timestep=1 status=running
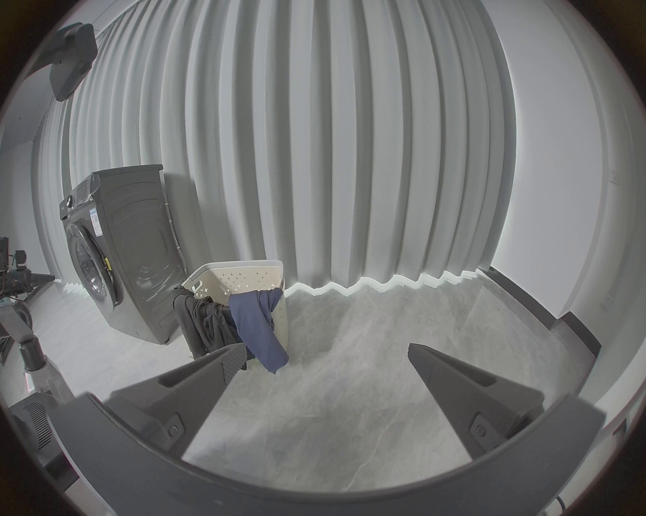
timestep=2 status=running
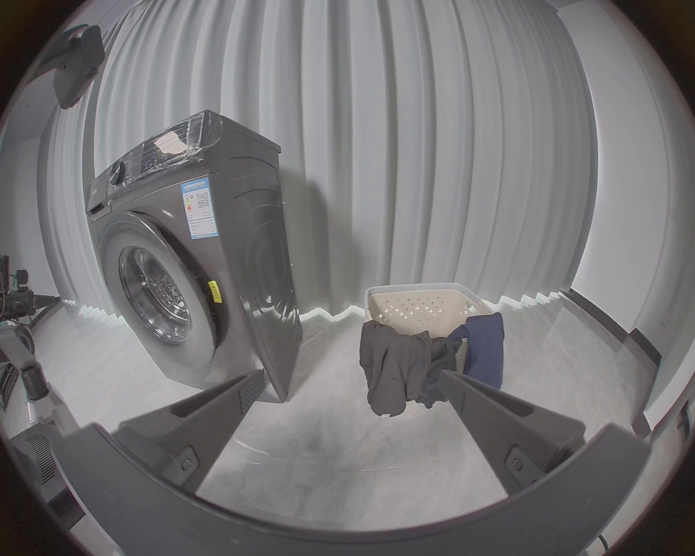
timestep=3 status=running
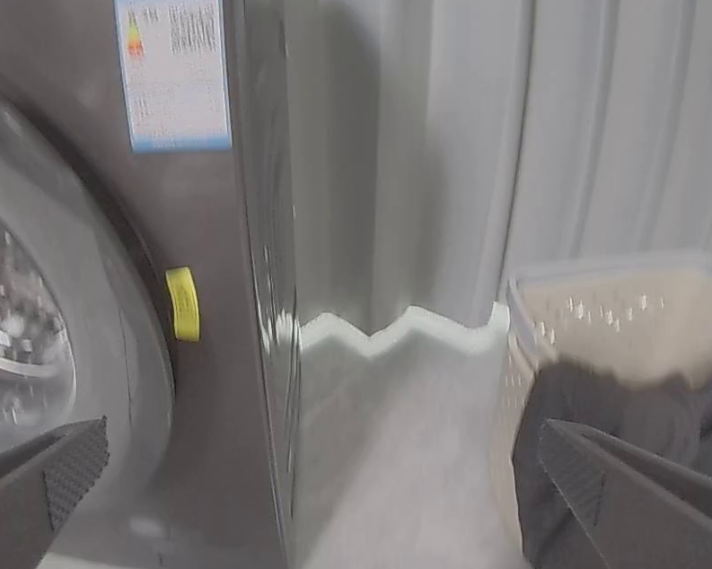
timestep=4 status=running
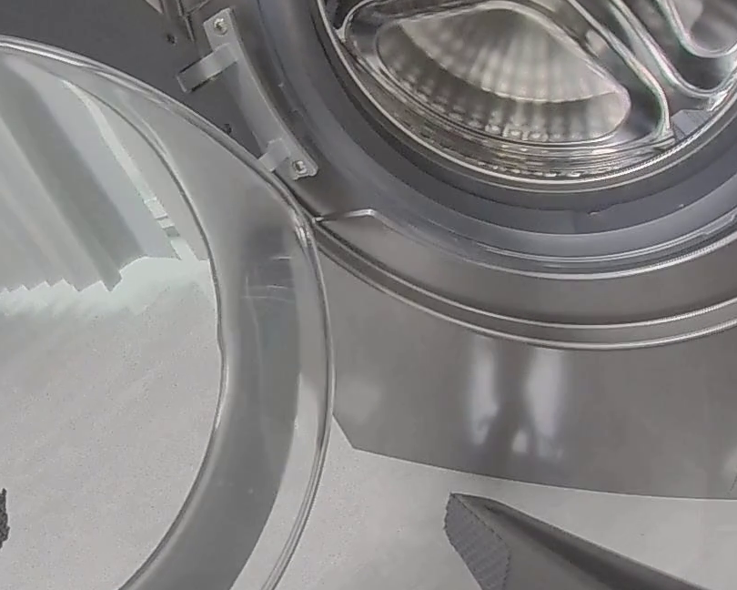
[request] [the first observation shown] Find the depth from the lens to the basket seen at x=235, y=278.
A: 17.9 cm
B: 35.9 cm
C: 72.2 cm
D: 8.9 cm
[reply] C
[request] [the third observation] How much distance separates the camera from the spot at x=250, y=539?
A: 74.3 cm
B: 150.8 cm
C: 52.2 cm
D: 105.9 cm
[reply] C
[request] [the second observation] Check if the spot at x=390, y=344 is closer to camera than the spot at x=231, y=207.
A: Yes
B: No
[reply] B
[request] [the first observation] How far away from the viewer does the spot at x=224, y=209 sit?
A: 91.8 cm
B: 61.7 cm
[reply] A
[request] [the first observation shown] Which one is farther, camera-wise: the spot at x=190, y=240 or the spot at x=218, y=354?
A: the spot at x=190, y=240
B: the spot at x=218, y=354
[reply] A
